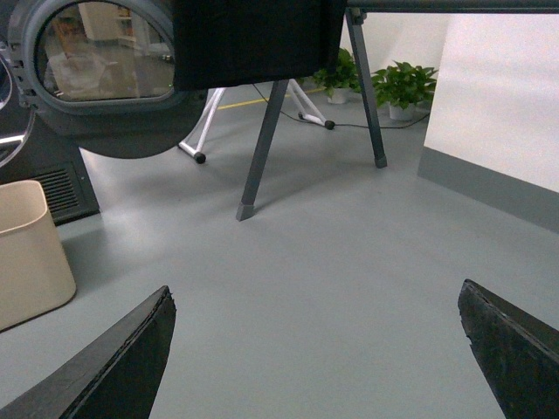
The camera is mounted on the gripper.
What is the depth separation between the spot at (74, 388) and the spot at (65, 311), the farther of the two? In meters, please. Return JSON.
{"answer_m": 0.765}

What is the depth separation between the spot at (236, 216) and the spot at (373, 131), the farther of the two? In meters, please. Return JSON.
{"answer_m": 0.269}

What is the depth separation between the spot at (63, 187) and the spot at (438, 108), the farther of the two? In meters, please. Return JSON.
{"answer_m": 0.240}

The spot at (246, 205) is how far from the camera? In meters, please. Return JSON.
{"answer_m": 1.116}

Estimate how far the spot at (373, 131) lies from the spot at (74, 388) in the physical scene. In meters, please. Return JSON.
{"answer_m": 1.461}

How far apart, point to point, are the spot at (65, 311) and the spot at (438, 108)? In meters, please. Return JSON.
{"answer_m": 1.352}

